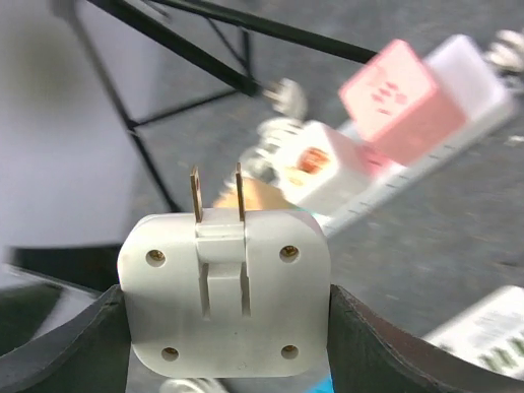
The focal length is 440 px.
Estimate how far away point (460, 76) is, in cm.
34.1
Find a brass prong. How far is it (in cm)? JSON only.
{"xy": [242, 210], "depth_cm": 13.3}
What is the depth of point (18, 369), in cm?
7.9
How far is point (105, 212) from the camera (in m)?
0.822
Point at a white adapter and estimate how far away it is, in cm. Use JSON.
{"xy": [223, 268], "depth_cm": 13.4}
